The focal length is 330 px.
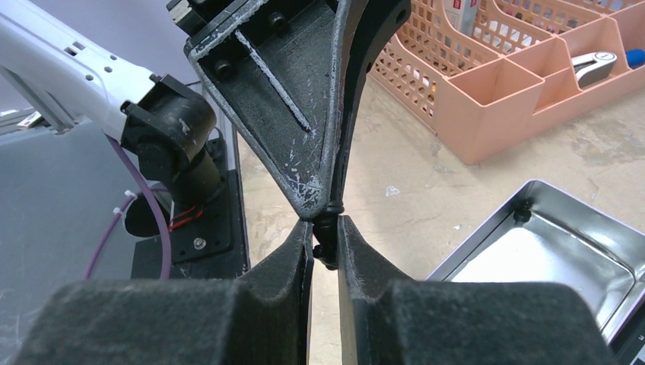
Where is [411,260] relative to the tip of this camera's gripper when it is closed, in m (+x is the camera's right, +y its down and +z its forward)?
(0.086, 0.058, 0.186)

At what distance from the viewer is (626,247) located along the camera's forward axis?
283 mm

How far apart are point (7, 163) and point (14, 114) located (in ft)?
0.589

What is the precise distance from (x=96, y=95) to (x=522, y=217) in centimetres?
43.0

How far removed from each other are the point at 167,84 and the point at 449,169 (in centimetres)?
32.7

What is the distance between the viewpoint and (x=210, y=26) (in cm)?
13.2

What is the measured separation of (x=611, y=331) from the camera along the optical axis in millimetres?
256

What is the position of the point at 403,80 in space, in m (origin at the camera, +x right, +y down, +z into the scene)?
(0.106, -0.153, 0.470)

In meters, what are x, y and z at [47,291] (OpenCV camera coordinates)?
(-0.316, 0.116, 0.367)

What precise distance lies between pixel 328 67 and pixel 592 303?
0.309m

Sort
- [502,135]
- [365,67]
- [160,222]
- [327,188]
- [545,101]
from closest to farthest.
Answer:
[327,188]
[365,67]
[160,222]
[502,135]
[545,101]

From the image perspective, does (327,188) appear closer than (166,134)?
Yes

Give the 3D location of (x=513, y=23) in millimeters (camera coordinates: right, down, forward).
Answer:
(254, -226, 450)

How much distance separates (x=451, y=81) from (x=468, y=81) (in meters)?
0.027

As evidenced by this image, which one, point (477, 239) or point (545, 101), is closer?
point (477, 239)

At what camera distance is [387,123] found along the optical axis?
478mm

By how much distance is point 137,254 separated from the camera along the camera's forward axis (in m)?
0.380

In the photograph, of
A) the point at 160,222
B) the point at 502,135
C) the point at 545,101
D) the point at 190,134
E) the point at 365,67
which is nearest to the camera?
the point at 365,67

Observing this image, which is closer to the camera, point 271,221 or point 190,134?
point 190,134

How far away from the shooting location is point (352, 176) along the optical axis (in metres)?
0.423

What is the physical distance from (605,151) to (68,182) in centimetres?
72.8

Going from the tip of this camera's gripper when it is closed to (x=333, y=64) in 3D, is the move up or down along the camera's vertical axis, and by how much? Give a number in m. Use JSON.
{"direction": "up", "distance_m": 0.064}

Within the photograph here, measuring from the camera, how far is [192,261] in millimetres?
366

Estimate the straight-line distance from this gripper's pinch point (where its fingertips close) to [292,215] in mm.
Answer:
250

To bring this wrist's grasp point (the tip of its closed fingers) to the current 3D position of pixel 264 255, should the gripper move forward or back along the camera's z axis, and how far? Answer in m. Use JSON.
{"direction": "forward", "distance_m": 0.215}

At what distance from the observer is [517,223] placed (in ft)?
1.117

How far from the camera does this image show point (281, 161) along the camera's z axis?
135 mm
